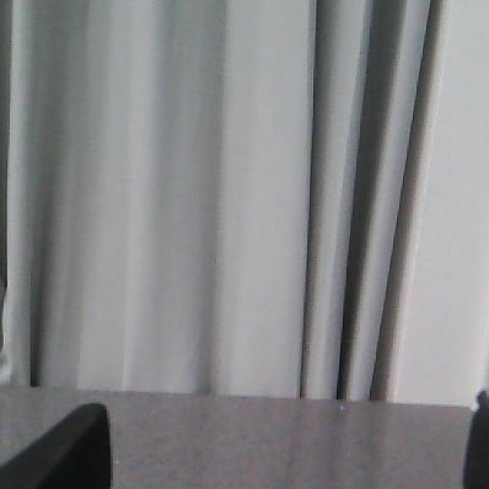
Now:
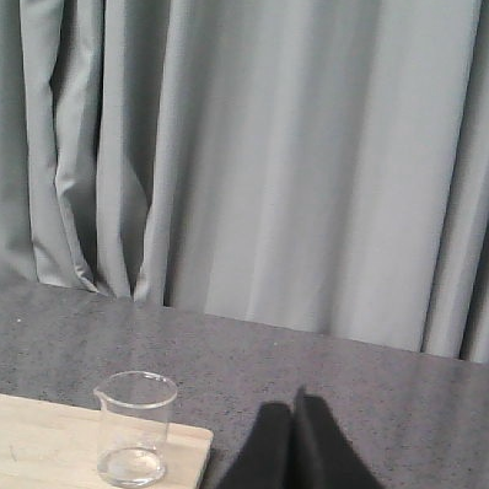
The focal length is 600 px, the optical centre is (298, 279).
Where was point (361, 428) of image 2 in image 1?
[240, 488]
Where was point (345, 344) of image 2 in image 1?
[225, 401]
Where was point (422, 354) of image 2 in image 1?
[301, 400]
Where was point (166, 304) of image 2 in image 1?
[33, 384]
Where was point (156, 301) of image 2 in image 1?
[22, 383]
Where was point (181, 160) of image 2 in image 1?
[36, 236]
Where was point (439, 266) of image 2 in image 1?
[307, 313]
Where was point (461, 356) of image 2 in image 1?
[338, 396]
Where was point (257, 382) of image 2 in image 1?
[133, 457]
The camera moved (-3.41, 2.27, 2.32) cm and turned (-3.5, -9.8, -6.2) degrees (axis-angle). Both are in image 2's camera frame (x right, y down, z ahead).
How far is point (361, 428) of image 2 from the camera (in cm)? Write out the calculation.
Same point in image 1: (240, 488)
Lens distortion: small
Corrected for the turn = (240, 488) rotated by (3.5, 9.8, 6.2) degrees = (323, 445)
Shift in x = 323 - 361 = -38 px
Pixels from centre = 323 - 298 = 25 px
Depth = (focal length * move right - pixels from centre * move ahead) / shift = (600 * (-3.41) - 25 * 2.32) / (-38) = (-2046 - 58) / (-38) = -2104 / (-38) = 55.4 cm
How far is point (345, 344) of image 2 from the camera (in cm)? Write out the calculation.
Same point in image 1: (225, 401)
Lens distortion: small
Corrected for the turn = (225, 401) rotated by (3.5, 9.8, 6.2) degrees = (318, 360)
Shift in x = 318 - 345 = -27 px
Pixels from centre = 318 - 298 = 20 px
Depth = (focal length * move right - pixels from centre * move ahead) / shift = (600 * (-3.41) - 20 * 2.32) / (-27) = (-2046 - 46.4) / (-27) = -2092.4 / (-27) = 77.5 cm
